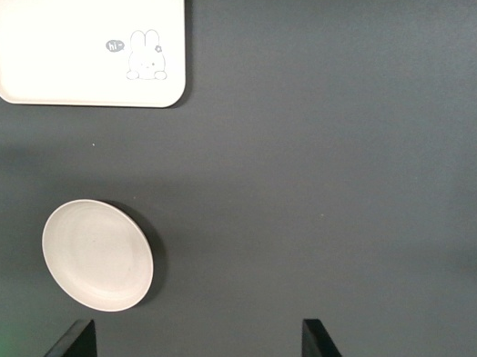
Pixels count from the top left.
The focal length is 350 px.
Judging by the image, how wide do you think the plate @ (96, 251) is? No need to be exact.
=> Roughly 8 inches
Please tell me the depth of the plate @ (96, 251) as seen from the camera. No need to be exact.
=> Roughly 23 inches
